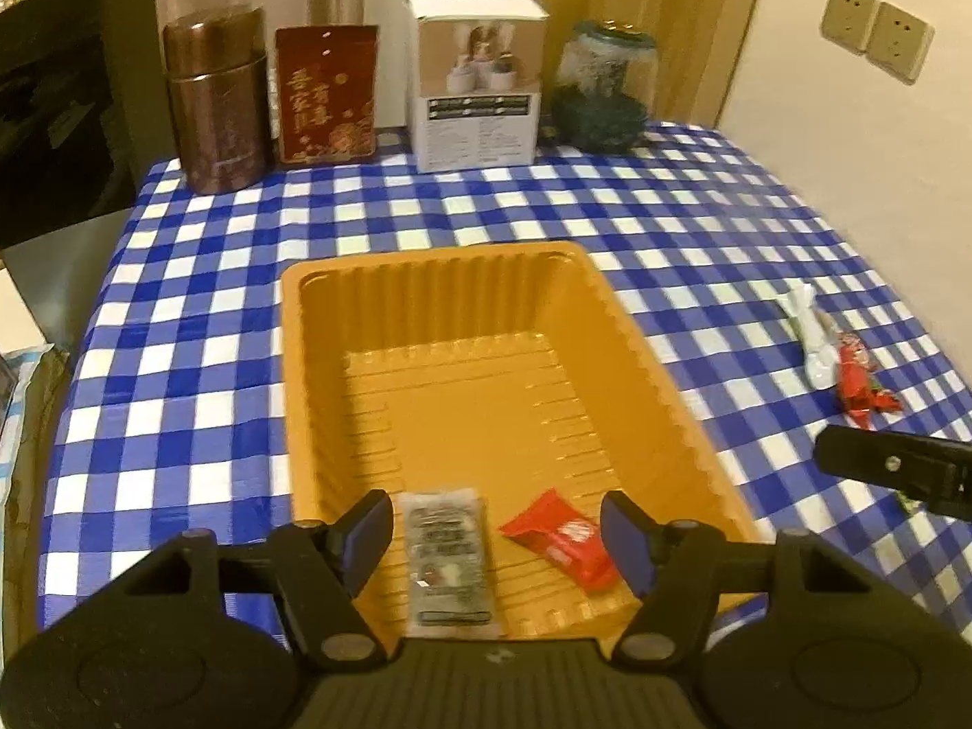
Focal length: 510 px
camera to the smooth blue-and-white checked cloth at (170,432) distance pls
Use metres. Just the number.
0.286
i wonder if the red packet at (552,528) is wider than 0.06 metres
Nope.
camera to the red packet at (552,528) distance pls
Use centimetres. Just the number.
26.2
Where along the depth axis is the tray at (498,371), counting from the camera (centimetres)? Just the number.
35.9
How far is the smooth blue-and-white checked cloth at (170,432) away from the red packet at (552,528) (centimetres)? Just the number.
24.9
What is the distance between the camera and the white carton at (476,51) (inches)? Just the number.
17.0
